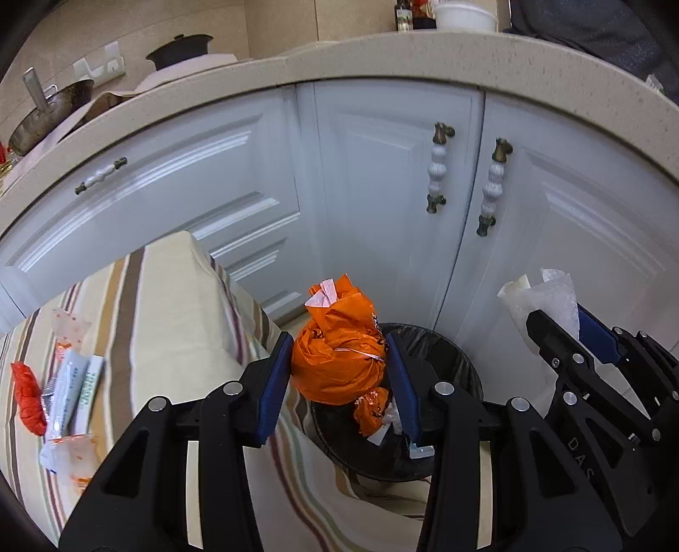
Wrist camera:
Give me the range from the camera to pixel (500, 156). Answer: The depth is 20.8 centimetres.
Say whether pixel (332, 242) is located less than 100 centimetres from the camera that shot this. Answer: Yes
Between pixel (290, 249) and pixel (182, 436), what's the distance? Answer: About 65.5 centimetres, straight-line.
Range to pixel (255, 121)? Answer: Approximately 45.0 centimetres.
Find the distance between pixel (500, 156) and pixel (255, 121). Answer: About 45.7 centimetres apart.
Okay, how far behind pixel (182, 436) does pixel (290, 249) sit? Answer: Pixel (290, 249) is farther by 63.8 centimetres.
